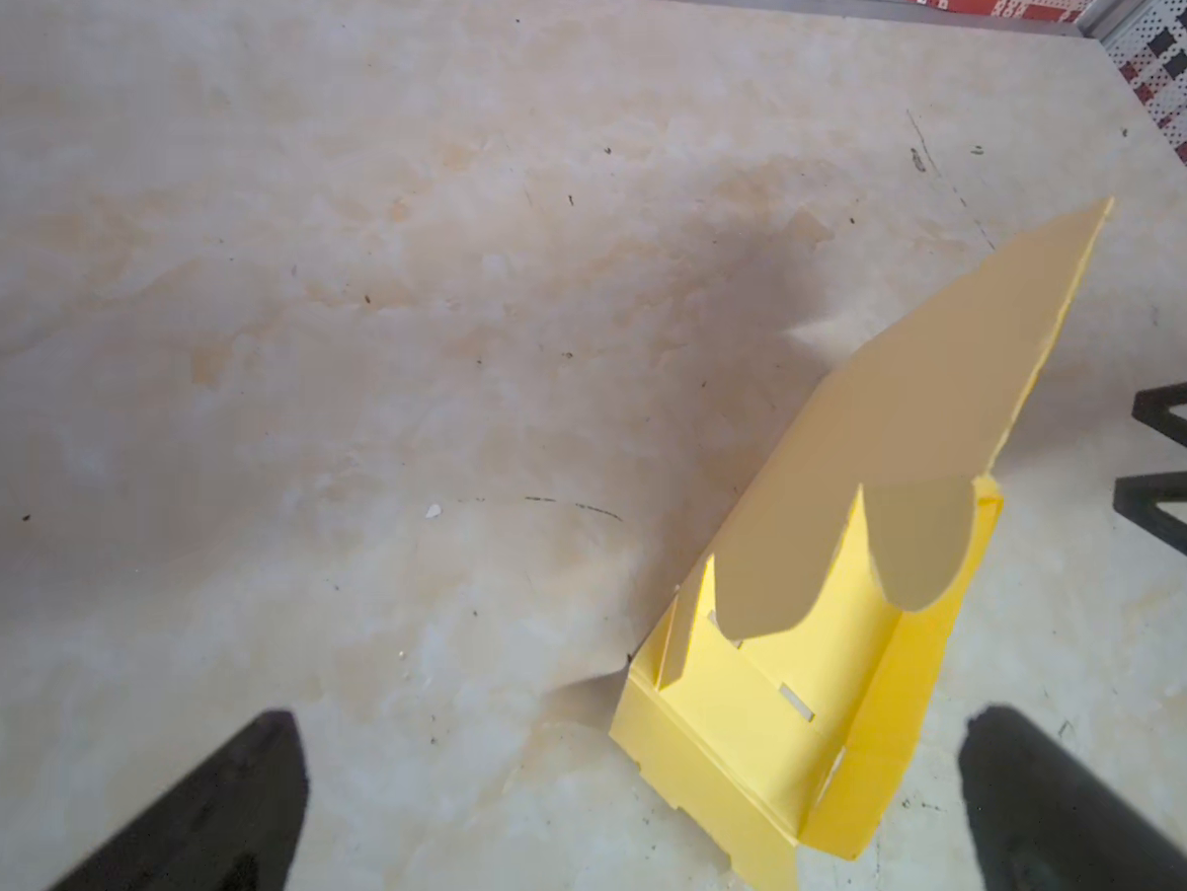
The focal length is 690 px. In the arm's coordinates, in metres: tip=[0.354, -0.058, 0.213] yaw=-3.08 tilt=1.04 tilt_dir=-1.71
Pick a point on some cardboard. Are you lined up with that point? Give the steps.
Cardboard: pixel (788, 661)
Going straight down, the gripper lands at: (460, 785)
Offset right in the image ≈ 0.148 m
Offset up in the image ≈ 0.047 m
Image right, in the arm's axes = (cos(yaw), sin(yaw)) = (cos(-3.08), sin(-3.08)) = (-0.998, -0.062)
Image up, in the arm's axes = (-sin(yaw), cos(yaw)) = (0.062, -0.998)
Move = offset right × image right + offset up × image up = 0.148 × (-0.998, -0.062) + 0.047 × (0.062, -0.998) = (-0.145, -0.056) m
New position = tip + move = (0.354, -0.058) + (-0.145, -0.056) = (0.209, -0.114) m
Distance to move = √((-0.145)² + (-0.056)²) = 0.155 m
Lined up (within 0.02 m)? 0.155 ≥ 0.02, so no
